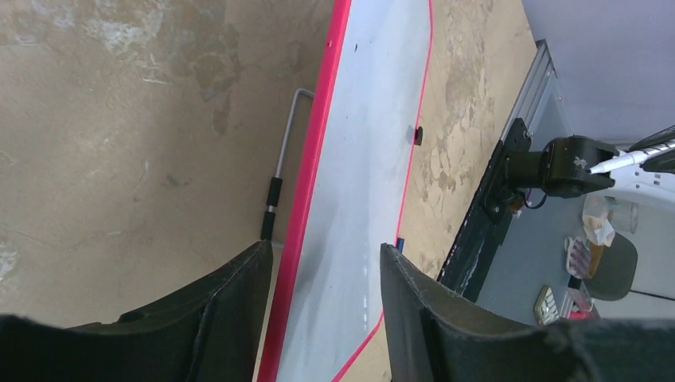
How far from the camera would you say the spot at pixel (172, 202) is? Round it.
26 centimetres
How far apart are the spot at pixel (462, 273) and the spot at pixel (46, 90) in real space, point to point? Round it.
53 centimetres
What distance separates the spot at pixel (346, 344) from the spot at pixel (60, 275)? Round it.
19 centimetres
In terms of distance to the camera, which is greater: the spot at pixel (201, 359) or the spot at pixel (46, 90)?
the spot at pixel (46, 90)
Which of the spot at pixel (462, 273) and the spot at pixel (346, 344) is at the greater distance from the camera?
the spot at pixel (462, 273)
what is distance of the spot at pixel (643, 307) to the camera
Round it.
217 centimetres
